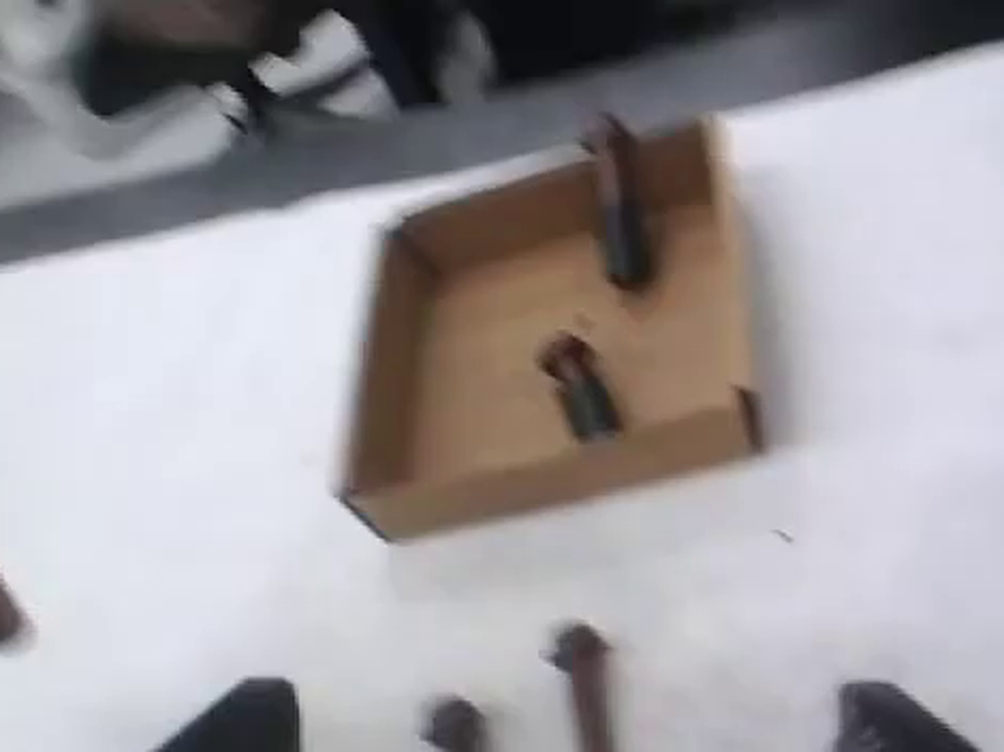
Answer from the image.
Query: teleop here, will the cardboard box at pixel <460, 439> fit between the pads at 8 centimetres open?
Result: No.
